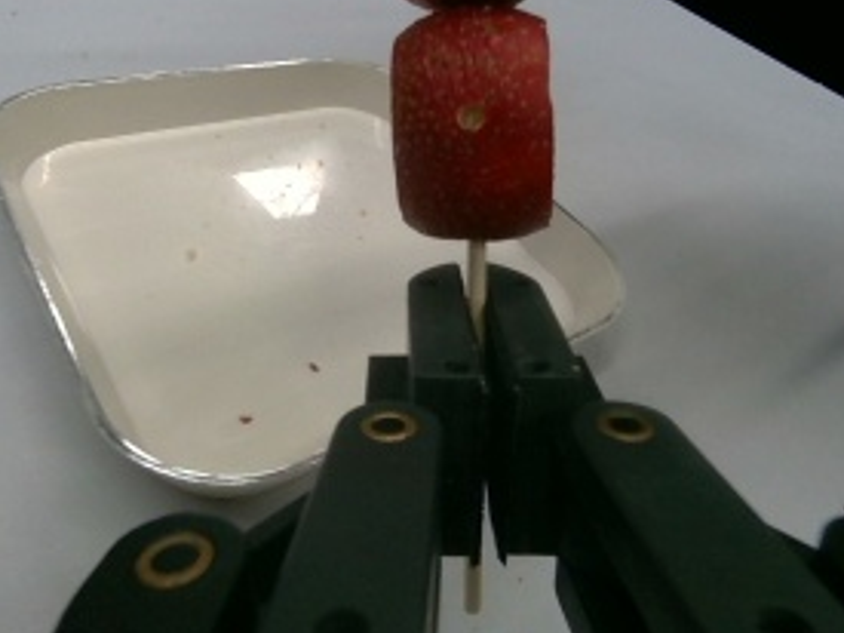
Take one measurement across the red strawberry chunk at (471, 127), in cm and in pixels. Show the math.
Actual size: about 2.7 cm
Edge pixels: (471, 10), (471, 238)
Apparent size = 238 - 10 = 228 px
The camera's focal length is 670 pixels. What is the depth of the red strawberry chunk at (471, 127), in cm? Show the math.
Distance = focal length * actual size / apparent size = 670 * 2.7 / 228 = 7.9 cm
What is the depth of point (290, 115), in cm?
25.2
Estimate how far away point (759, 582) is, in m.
0.050
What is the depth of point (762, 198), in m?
0.297
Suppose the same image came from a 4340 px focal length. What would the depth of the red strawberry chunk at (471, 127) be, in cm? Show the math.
Distance = focal length * actual size / apparent size = 4340 * 2.7 / 228 = 51.4 cm
